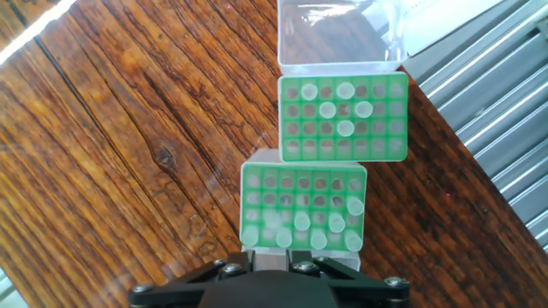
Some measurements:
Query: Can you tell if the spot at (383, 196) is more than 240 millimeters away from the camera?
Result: Yes
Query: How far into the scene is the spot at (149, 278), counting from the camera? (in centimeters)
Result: Around 54.4 centimeters
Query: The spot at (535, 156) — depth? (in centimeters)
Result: Around 50.8 centimeters
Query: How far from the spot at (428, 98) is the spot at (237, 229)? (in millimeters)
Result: Around 307 millimeters
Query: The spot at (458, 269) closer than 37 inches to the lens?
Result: Yes
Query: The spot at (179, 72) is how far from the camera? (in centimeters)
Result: Around 51.0 centimeters
